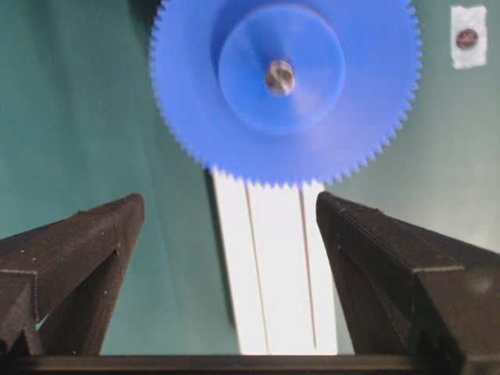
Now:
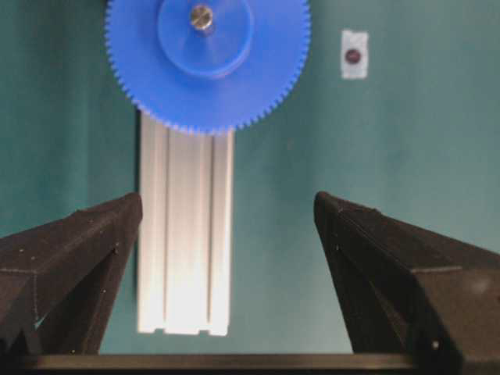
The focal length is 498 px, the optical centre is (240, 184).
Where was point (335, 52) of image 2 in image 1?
[444, 38]
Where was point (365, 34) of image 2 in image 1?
[481, 8]
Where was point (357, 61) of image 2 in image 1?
[472, 44]
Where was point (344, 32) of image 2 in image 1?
[453, 10]
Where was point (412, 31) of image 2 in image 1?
out of view
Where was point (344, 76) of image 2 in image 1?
[456, 65]
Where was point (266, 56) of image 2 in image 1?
[363, 93]
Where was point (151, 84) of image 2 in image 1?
[220, 145]
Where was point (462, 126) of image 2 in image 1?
out of view
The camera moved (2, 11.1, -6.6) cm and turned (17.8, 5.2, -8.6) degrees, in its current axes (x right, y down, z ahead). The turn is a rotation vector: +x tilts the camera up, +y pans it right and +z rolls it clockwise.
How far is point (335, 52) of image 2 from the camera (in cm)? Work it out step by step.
Match in image 1: (444, 38)
Lens distortion: small
Corrected for the turn = (444, 38) rotated by (-17.8, -5.2, 8.6) degrees = (394, 225)
Disparity in y = 225 - 52 = 173 px
Pixels from centre = 225 - 184 = 41 px
Depth = (focal length · move down - pixels from centre · move ahead) / disparity = (498 · 11.1 - 41 · (-6.6)) / 173 = (5527.8 - (-270.6)) / 173 = 5798.4 / 173 = 33.5 cm
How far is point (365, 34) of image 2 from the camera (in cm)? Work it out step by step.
Match in image 1: (481, 8)
Lens distortion: small
Corrected for the turn = (481, 8) rotated by (-17.8, -5.2, 8.6) degrees = (428, 203)
Disparity in y = 203 - 34 = 169 px
Pixels from centre = 203 - 184 = 19 px
Depth = (focal length · move down - pixels from centre · move ahead) / disparity = (498 · 11.1 - 19 · (-6.6)) / 169 = (5527.8 - (-125.4)) / 169 = 5653.2 / 169 = 33.5 cm
